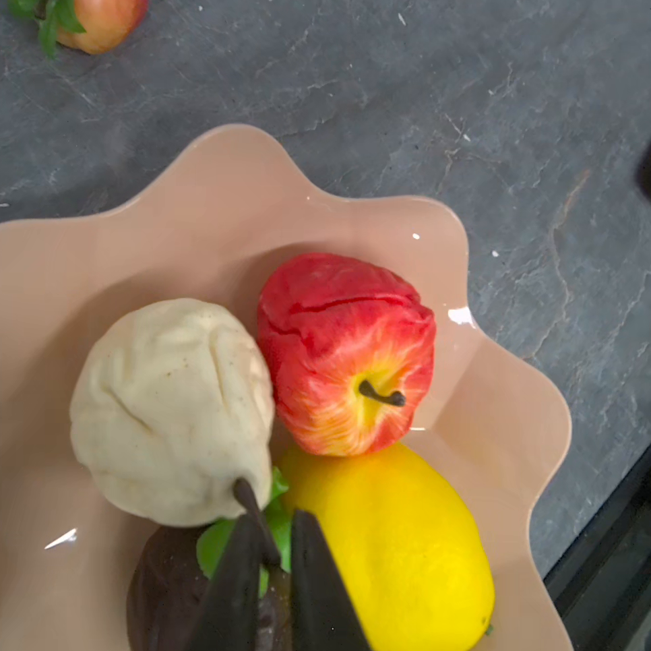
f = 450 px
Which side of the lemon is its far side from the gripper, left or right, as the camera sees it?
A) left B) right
B
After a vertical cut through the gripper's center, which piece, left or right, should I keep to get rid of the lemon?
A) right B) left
B
